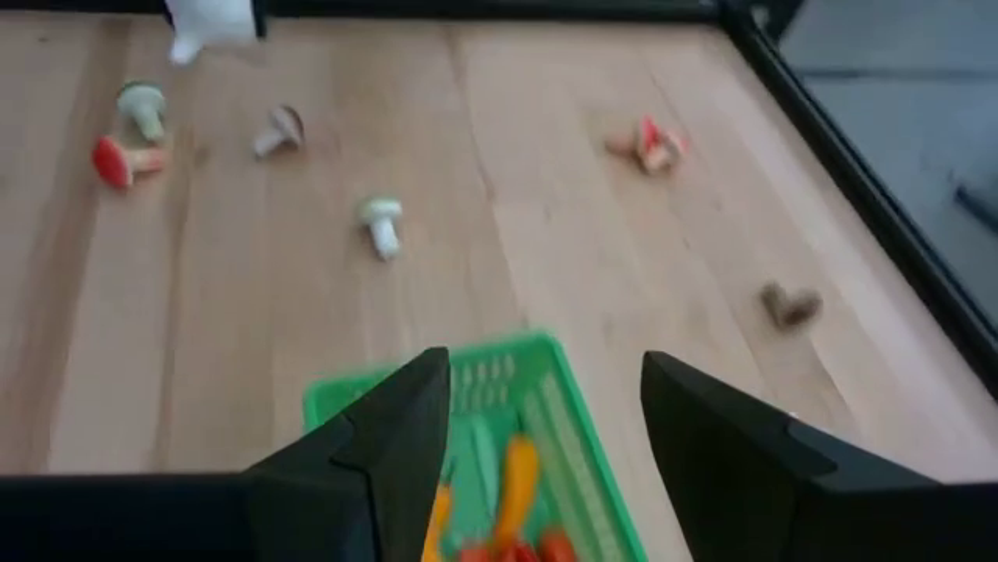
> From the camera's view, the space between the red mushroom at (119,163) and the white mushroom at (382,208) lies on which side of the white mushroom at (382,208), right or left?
Left
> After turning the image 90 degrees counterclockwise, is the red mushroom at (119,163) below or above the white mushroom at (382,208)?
Below
